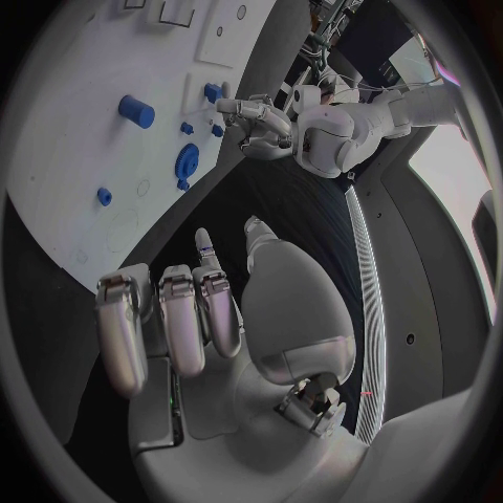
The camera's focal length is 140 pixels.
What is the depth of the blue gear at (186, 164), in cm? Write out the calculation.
Actual span ≈ 7.8 cm
Edges: (179, 187), (193, 143)
Apparent span = √((193 − 179)² + (187 − 143)²) = 46 px
Distance = focal length × actual span ÷ apparent span = 140 × 7.8 ÷ 46 = 23.7 cm
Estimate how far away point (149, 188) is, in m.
0.186
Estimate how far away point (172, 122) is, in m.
0.155
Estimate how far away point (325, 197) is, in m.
1.720
